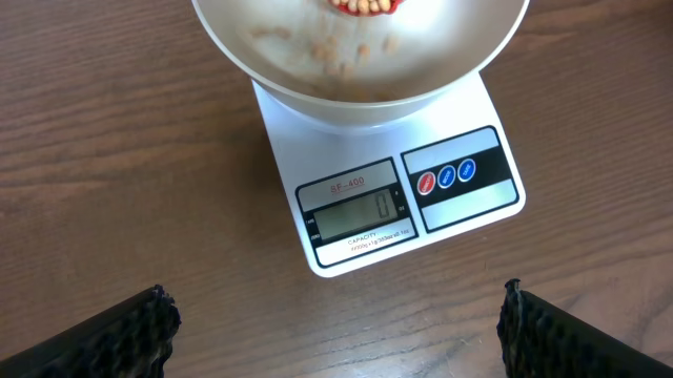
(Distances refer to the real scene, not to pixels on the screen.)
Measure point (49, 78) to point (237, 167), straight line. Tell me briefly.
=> It comes to 0.162 m.
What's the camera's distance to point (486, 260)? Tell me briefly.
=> I'd estimate 0.233 m.
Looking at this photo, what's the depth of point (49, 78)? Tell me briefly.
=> Point (49, 78) sits about 0.256 m away.
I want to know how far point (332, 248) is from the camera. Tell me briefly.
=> Close to 0.219 m.
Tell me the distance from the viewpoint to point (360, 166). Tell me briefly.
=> The camera is 0.224 m from point (360, 166).
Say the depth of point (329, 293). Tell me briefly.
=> The camera is 0.229 m from point (329, 293).
